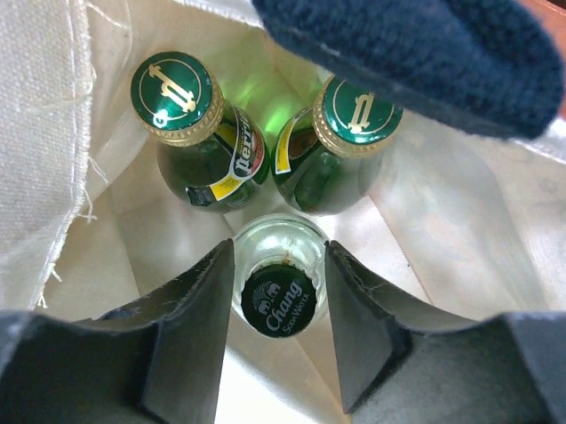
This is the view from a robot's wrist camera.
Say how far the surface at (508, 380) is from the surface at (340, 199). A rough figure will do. 16 cm.
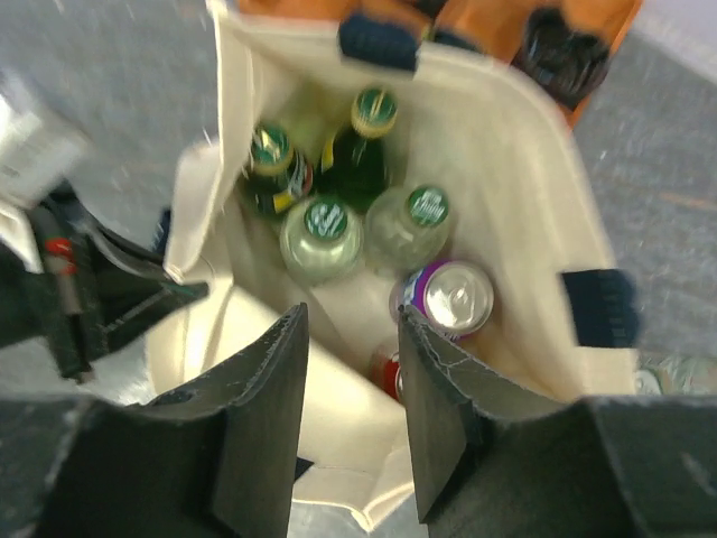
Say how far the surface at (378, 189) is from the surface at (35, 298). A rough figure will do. 23 cm.
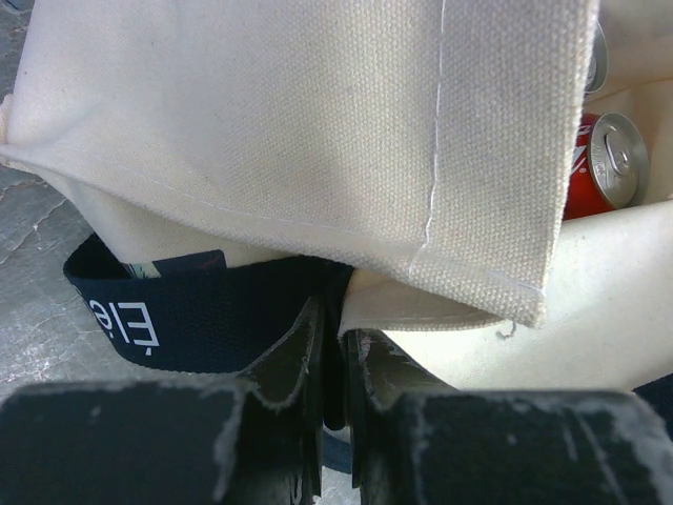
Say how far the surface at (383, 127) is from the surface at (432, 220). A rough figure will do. 2 cm.
